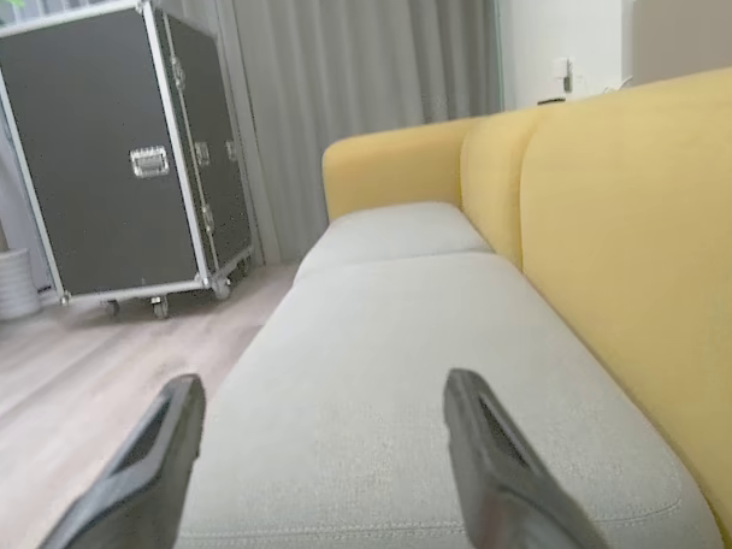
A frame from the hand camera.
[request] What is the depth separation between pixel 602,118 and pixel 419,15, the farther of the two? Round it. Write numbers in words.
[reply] Two hundred thirty-six centimetres.
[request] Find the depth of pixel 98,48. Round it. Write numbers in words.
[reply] Two hundred thirty-four centimetres.
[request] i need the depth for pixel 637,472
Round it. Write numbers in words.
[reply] Fifty-four centimetres.
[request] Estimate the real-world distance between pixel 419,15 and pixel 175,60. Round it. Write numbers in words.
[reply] One hundred forty-four centimetres.
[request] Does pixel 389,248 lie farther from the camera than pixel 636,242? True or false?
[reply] True.
